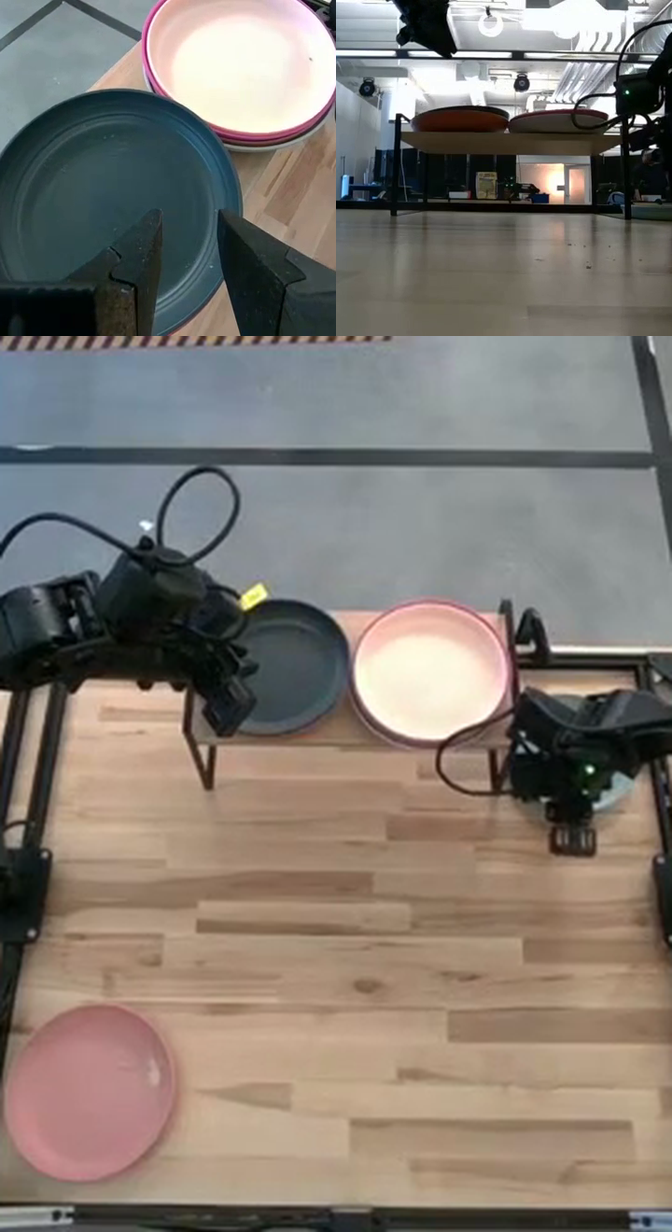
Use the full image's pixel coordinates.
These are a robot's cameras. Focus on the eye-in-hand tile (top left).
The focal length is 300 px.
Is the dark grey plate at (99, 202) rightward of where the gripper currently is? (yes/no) no
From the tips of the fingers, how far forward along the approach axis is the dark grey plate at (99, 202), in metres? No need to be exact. approximately 0.13m
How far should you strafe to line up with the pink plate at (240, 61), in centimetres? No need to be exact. right by 7cm
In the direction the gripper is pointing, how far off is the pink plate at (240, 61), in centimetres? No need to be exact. approximately 24cm
